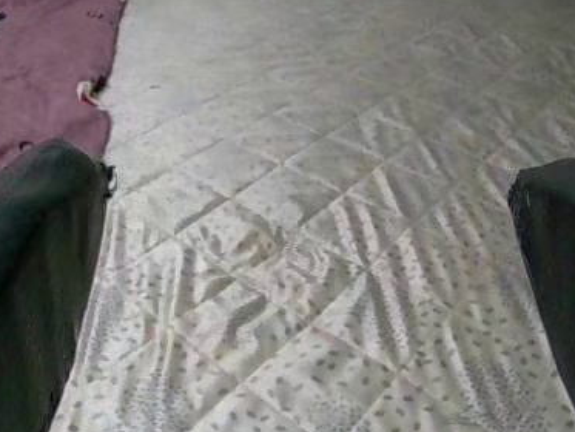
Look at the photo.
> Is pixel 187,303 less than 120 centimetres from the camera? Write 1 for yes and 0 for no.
1
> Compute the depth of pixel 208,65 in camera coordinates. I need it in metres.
1.005 metres
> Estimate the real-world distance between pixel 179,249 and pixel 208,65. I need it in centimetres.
43.6 centimetres
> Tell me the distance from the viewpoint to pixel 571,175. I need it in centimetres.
9.2 centimetres
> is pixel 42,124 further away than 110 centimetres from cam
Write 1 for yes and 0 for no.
0
